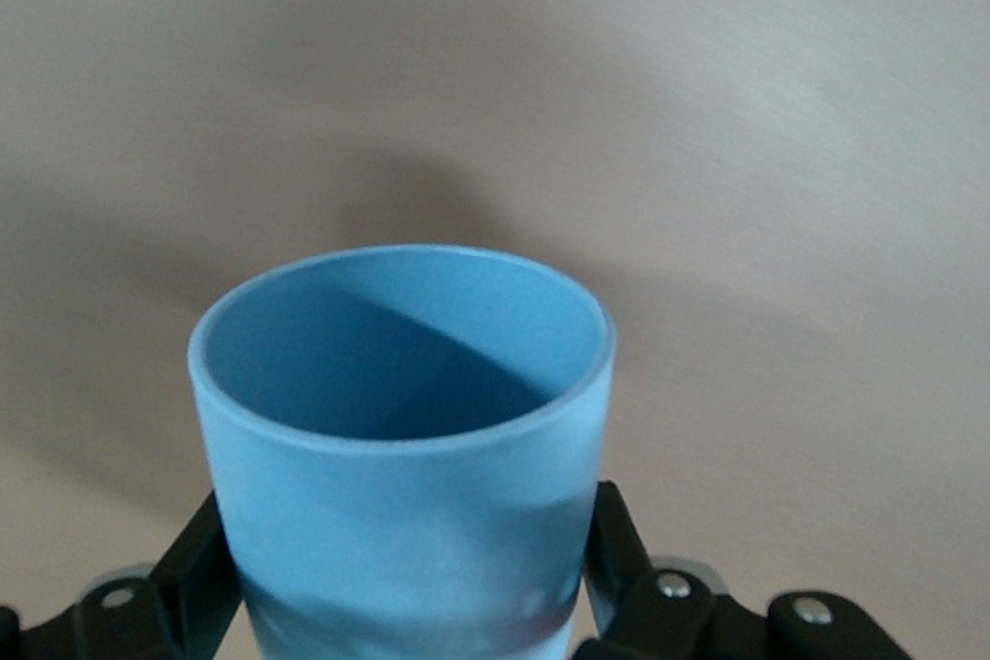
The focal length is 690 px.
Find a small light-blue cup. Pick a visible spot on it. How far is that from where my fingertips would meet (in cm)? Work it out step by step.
Where the fingertips would meet: pixel (416, 505), depth ~ 16.4 cm
Small light-blue cup: pixel (404, 397), depth ~ 16.8 cm
Forward = object depth - fingertip depth = 16.8 - 16.4 = 0.4 cm
Right of the fingertips ~ -0.3 cm
Down from the fingertips ~ -2.5 cm
Total distance = sqrt(forward**2 + right**2 + down**2) = sqrt(0.4**2 + (-0.3)**2 + (-2.5)**2) = 2.5 cm
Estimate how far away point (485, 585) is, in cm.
11.0
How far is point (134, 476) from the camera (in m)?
0.283
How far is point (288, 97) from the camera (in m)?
0.225
